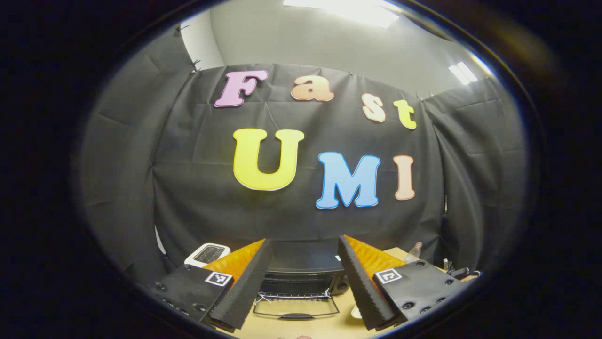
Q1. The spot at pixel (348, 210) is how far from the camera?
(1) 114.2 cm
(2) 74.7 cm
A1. 2

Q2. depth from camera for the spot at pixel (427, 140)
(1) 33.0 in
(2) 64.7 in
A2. 1

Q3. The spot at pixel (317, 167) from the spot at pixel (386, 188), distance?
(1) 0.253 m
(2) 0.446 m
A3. 2

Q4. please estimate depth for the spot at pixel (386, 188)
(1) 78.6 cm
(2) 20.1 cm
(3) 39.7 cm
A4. 1

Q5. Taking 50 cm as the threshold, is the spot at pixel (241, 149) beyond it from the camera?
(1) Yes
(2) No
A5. 1

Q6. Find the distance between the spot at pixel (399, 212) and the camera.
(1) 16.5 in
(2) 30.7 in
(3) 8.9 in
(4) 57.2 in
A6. 2

